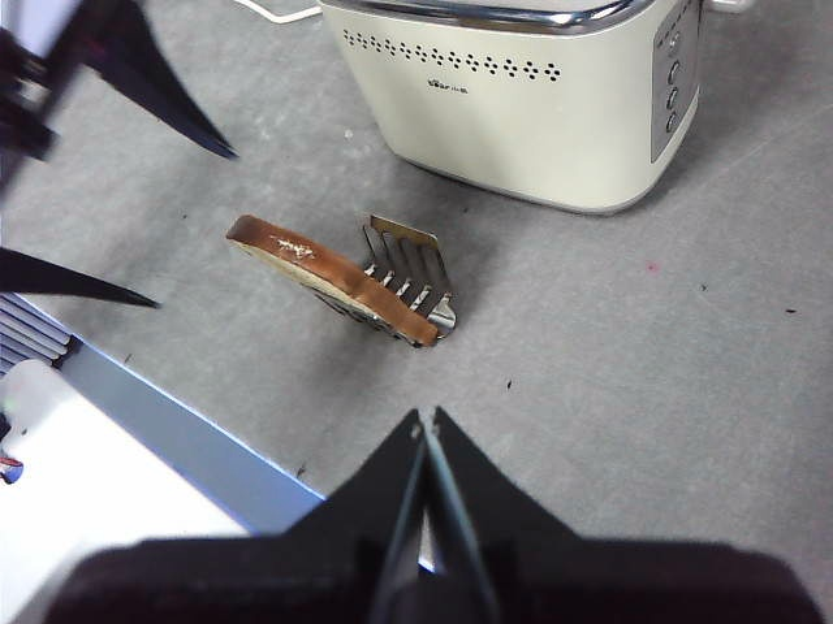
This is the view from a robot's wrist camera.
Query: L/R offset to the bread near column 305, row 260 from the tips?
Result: left 2.5 inches
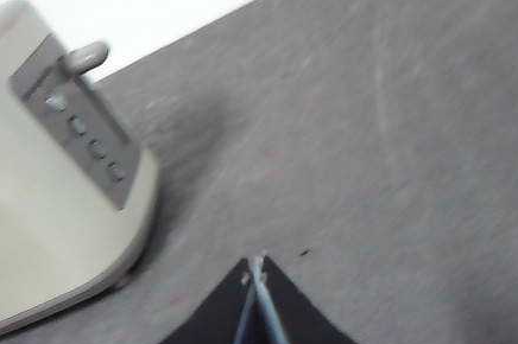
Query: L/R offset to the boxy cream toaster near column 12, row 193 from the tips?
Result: left 5.6 inches
